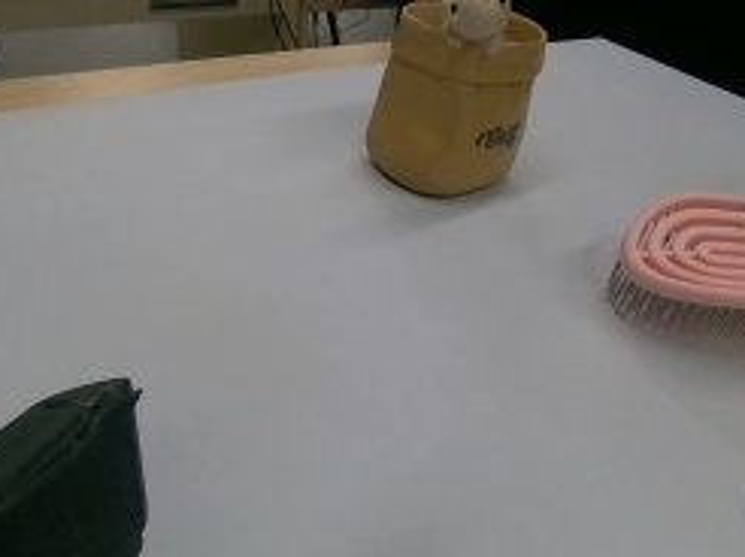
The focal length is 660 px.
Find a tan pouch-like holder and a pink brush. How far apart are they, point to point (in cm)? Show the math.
Tan pouch-like holder: at (446, 125), depth ≈ 31.6 cm
Pink brush: at (737, 267), depth ≈ 27.2 cm
Offset in the image plane ≈ 13.9 cm
Depth offset = 31.6 - 27.2 = 4.4 cm
Straight-line distance = sqrt(offset in the image plane^2 + depth offset^2) = sqrt(13.9^2 + 4.4^2) = 14.6 cm
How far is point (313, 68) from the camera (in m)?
0.496
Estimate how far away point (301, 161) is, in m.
0.350
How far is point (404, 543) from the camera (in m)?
0.184
